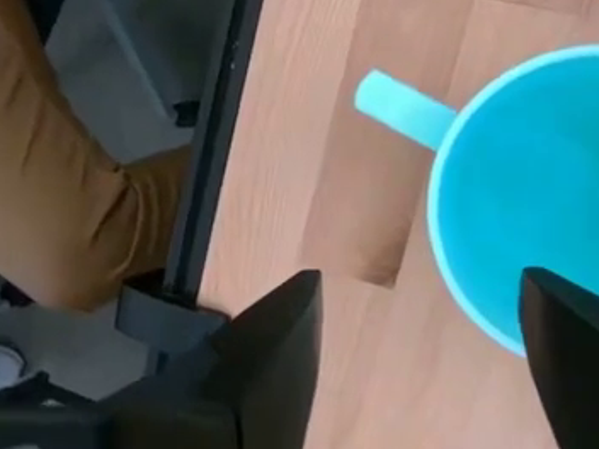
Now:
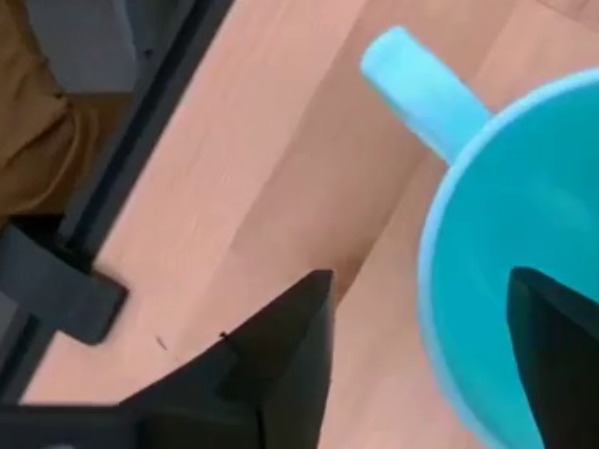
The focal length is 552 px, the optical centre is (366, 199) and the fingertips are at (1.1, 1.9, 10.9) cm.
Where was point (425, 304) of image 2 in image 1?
[448, 277]
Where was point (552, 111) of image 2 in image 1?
[506, 99]
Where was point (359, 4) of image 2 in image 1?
[347, 44]
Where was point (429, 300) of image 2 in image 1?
[450, 272]
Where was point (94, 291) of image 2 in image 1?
[204, 322]
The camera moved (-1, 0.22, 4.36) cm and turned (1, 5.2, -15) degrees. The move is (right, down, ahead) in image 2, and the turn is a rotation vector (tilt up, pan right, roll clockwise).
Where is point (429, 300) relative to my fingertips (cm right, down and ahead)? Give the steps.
Same point in image 1: (450, 272)
Lens distortion: small
With the camera's turn undone = (450, 272) rotated by (-1, -5.2, 15) degrees = (377, 294)
Disparity in x = 377 − 429 = -52 px
Pixels from centre = 377 − 366 = 11 px
Depth = (focal length × move right − pixels from centre × move ahead) / disparity = (552 × (-1) − 11 × 4.36) / (-52) = (-552 − 47.96) / (-52) = -599.96 / (-52) = 11.5 cm
Right of the camera = (x − centre x) × depth / focal length = (429 − 366) × 11.5 / 552 = 1.3 cm
Down from the camera = (y − centre y) × depth / focal length = (300 − 199) × 11.5 / 552 = 2.1 cm
From the fingertips = (right, down, depth) − fingertips = (1.3, 2.1, 11.5) − (1.1, 1.9, 10.9) = (0.2, 0.2, 0.6) cm
Between the fingers? yes
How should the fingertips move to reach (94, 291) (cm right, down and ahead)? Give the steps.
Same point in image 1: (204, 322)
Lens distortion: small
With the camera's turn undone = (204, 322) rotated by (-1, -5.2, 15) degrees = (119, 282)
Disparity in x = 119 − 94 = 25 px
Pixels from centre = 119 − 366 = -247 px
Depth = (focal length × move right − pixels from centre × move ahead) / disparity = (552 × (-1) − (-247) × 4.36) / 25 = (-552 − (-1076.92)) / 25 = 524.92 / 25 = 21.0 cm
Right of the camera = (x − centre x) × depth / focal length = (94 − 366) × 21.0 / 552 = -10.3 cm
Down from the camera = (y − centre y) × depth / focal length = (291 − 199) × 21.0 / 552 = 3.5 cm
From the fingertips = (right, down, depth) − fingertips = (-10.3, 3.5, 21.0) − (1.1, 1.9, 10.9) = (-11.4, 1.6, 10.1) cm
Between the fingers? no
